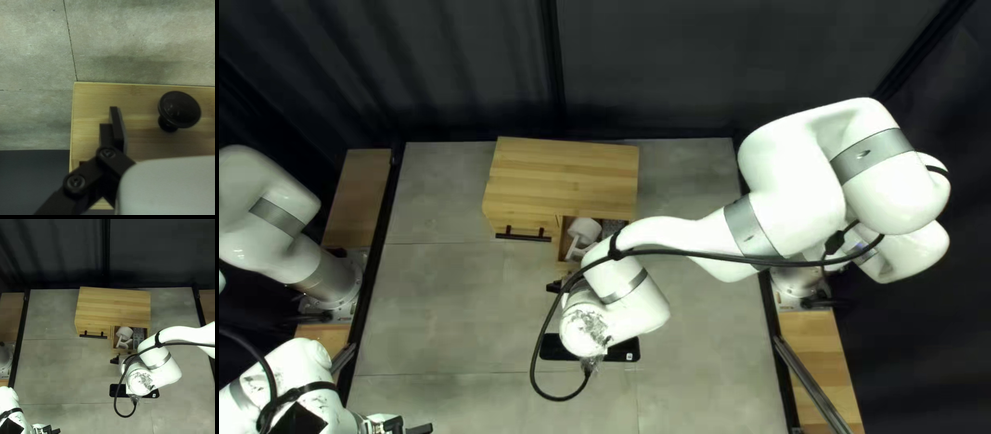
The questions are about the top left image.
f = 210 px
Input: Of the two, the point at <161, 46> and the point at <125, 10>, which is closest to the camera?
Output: The point at <125, 10>.
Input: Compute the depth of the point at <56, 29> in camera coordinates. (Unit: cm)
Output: About 23.7 centimetres.
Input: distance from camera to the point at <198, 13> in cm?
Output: About 23.2 centimetres.
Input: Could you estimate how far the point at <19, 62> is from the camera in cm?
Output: About 28.0 centimetres.
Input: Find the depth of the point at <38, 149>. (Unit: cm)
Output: About 59.6 centimetres.
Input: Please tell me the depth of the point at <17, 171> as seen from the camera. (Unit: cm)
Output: About 59.5 centimetres.
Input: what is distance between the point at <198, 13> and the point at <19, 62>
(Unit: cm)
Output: About 22.2 centimetres.
